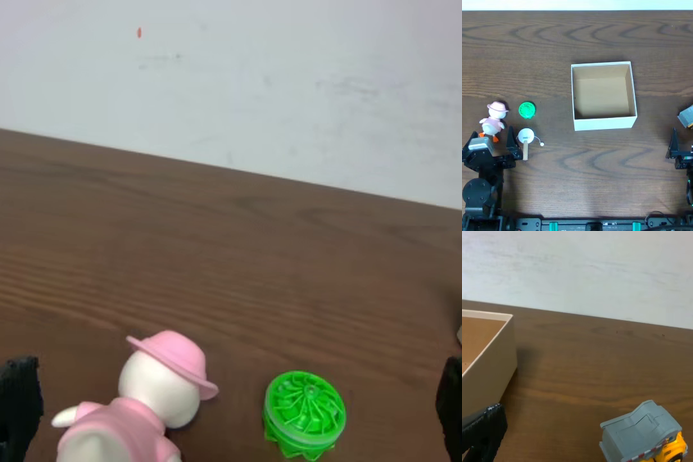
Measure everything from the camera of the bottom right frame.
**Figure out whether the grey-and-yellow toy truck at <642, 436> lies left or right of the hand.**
I'd say right.

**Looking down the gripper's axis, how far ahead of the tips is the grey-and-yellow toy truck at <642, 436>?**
8.3 centimetres.

